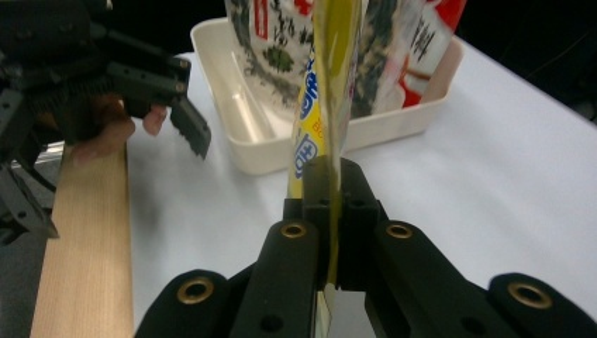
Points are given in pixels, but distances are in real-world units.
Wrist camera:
Input: Judging from the image, how far is the spot at pixel 95,224 from the spot at pixel 593,218? Round it. Say it as you would aloud.
Output: forty-four centimetres
Input: Using depth, how far is the spot at pixel 406,100 from the spot at pixel 375,40? Round it. Say it as you would aloud.
Output: nine centimetres
Input: Distance of the spot at pixel 375,40 from the lens? Round it. Say it as you would aloud.
Output: twenty-two centimetres
Input: Compare the depth of the spot at pixel 593,218 and the spot at pixel 565,119. Which is farther?
Output: the spot at pixel 565,119
Input: If I'm looking through this camera, how far away is the spot at pixel 406,100? Round it. Say it as you would aloud.
Output: twenty-nine centimetres
Input: How far is the spot at pixel 548,217 from where the picture was taken? Round it. Say it as you would aloud.
Output: twenty-seven centimetres
Input: Length of the straight line joining the spot at pixel 548,217 and the spot at pixel 131,264? Round it. Say it as you would aloud.
Output: thirty-six centimetres
Input: I want to know how far the spot at pixel 131,264 is from the camera. Round it. Say it as you would aloud.
Output: twenty-five centimetres
